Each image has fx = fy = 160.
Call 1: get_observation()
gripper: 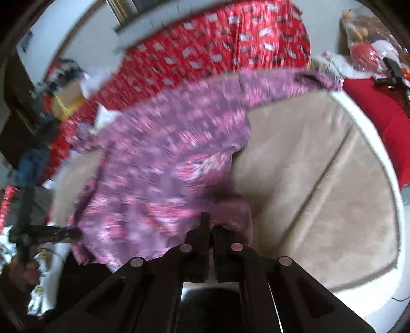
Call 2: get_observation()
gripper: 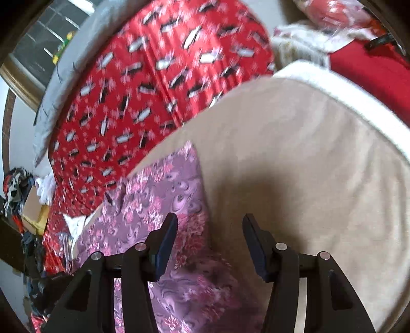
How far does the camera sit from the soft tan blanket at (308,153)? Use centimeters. About 13.6 cm
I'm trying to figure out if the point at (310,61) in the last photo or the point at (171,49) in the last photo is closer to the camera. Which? The point at (171,49) in the last photo
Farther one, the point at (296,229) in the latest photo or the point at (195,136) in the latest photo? The point at (195,136) in the latest photo
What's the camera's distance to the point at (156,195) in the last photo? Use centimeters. About 24.8 cm
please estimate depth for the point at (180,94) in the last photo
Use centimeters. About 31.9 cm
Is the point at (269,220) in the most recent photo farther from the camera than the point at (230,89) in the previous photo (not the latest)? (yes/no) No
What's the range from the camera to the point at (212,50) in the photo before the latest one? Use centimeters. About 45.3 cm
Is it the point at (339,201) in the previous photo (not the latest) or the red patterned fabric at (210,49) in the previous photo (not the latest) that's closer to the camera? The point at (339,201) in the previous photo (not the latest)
